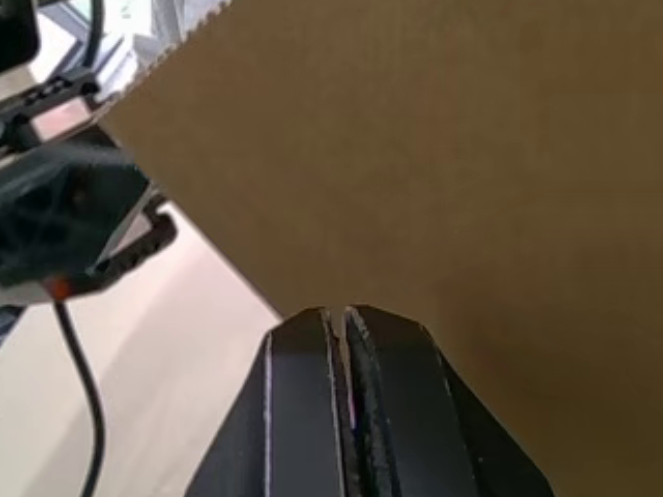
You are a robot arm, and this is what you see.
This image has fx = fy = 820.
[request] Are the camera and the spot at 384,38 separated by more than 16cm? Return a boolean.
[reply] False
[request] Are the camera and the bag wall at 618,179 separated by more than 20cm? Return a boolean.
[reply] False
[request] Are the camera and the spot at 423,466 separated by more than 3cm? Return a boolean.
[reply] True
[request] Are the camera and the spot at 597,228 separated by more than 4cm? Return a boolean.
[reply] True
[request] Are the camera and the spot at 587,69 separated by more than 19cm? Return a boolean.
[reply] False
